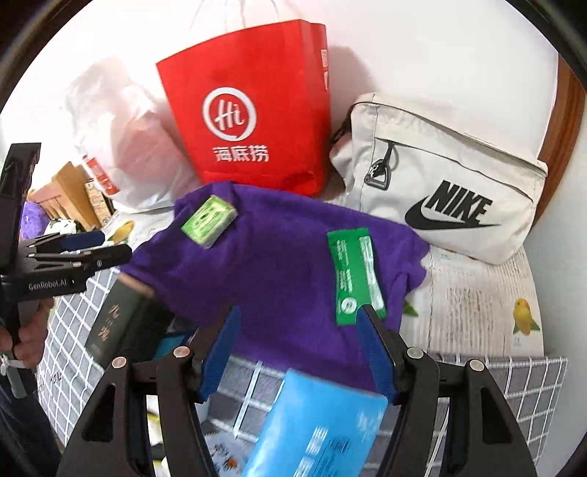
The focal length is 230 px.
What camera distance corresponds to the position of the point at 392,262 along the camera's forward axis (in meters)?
0.25

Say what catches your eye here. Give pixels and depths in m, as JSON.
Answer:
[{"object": "white Nike pouch", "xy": [440, 184], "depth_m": 0.227}, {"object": "green tissue pack", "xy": [209, 220], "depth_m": 0.313}, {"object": "flat green sachet", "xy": [354, 275], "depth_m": 0.261}, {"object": "dark green box", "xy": [114, 323], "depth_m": 0.187}, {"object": "blue pack", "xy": [319, 429], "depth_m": 0.128}, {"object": "purple cloth", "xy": [279, 279], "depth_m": 0.274}]

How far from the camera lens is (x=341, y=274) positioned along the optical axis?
268 millimetres

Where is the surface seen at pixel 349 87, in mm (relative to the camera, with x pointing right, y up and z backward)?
(85, 270, -298)

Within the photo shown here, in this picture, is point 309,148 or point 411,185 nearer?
point 411,185

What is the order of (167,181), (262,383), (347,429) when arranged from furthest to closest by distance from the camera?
(167,181)
(262,383)
(347,429)

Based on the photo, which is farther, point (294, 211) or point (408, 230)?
point (294, 211)

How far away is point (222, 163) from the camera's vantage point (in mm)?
336

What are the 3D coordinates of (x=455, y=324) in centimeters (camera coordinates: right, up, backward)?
(19.3, -9.2, -21.8)

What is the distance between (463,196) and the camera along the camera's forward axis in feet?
0.72

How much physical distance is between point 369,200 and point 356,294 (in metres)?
0.12

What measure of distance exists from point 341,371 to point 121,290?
0.884 feet

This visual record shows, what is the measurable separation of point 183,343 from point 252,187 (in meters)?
0.25

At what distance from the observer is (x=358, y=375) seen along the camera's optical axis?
18.3cm

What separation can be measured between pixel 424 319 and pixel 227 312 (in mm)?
230

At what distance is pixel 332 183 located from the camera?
37.6 centimetres

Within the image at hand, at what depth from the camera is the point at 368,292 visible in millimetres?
243

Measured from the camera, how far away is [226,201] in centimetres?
34.0
